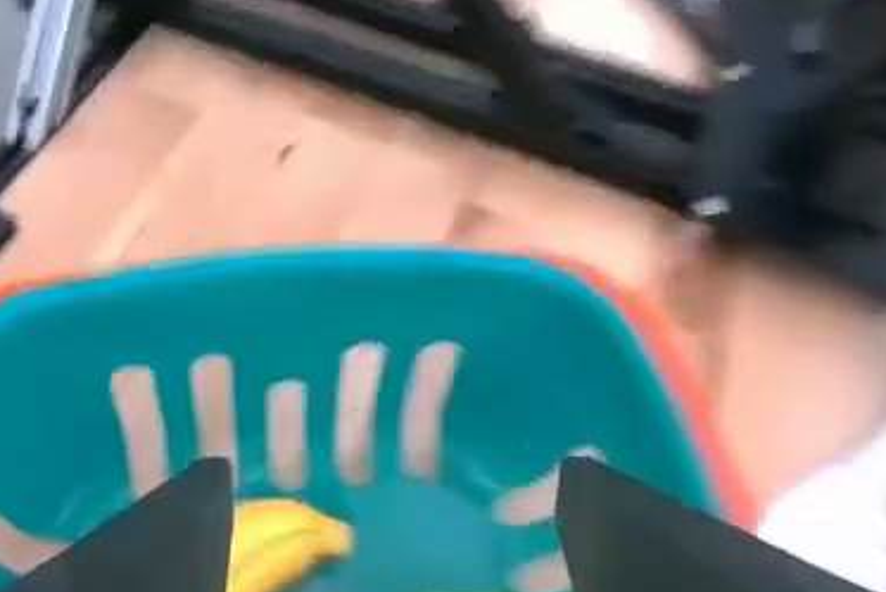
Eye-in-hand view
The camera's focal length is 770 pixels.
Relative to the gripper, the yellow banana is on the left.
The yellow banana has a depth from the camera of 10.0 in.
